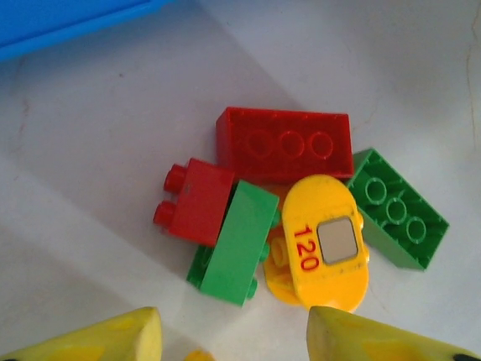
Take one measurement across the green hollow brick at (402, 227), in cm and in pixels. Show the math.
Real size ≈ 6.0 cm
Edges: (352, 178), (432, 257)
Apparent size = √((432 − 352)² + (257 − 178)²) = 112 px
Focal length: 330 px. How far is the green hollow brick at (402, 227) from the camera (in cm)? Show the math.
Depth = focal length × real size / apparent size = 330 × 6.0 / 112 = 17.7 cm
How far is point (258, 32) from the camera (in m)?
0.179
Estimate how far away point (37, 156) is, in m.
0.141
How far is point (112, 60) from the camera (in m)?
0.154
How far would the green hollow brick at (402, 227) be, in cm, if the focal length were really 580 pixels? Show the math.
Depth = focal length × real size / apparent size = 580 × 6.0 / 112 = 31.1 cm
